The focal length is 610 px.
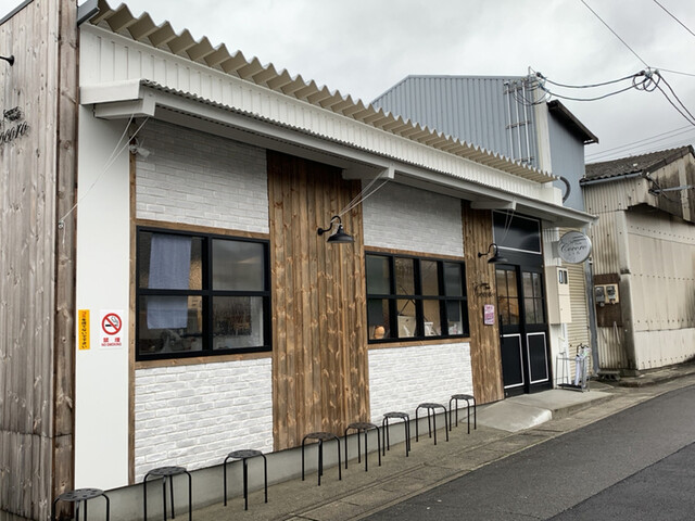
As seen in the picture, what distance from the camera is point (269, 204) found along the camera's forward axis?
24.4 ft

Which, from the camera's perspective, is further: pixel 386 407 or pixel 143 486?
pixel 386 407

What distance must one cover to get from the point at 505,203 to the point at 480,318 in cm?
210

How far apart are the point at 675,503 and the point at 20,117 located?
719cm

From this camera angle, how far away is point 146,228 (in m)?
6.16

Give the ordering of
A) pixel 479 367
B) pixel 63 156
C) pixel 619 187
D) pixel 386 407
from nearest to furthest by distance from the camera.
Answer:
pixel 63 156
pixel 386 407
pixel 479 367
pixel 619 187

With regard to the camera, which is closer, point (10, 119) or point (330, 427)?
point (10, 119)

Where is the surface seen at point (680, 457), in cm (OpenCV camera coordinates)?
(392, 232, 720)

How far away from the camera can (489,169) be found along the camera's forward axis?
429 inches

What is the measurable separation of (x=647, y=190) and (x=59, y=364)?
15048 millimetres

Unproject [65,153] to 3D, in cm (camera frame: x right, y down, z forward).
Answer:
(-256, -97, 557)

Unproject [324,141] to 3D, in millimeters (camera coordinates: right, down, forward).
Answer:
(-277, -1409, 7254)

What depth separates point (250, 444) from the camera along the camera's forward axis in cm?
684

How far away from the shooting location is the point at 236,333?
696 centimetres

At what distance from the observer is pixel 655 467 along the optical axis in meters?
6.83

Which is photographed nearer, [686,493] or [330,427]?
[686,493]

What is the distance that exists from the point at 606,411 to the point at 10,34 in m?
10.5

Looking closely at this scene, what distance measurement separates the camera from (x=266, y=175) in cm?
746

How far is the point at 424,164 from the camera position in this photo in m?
9.48

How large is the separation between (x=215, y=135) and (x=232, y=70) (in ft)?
2.50

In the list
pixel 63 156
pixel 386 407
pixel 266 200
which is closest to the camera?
pixel 63 156

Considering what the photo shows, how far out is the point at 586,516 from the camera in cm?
534

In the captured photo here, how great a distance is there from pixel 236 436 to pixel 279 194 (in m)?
2.91
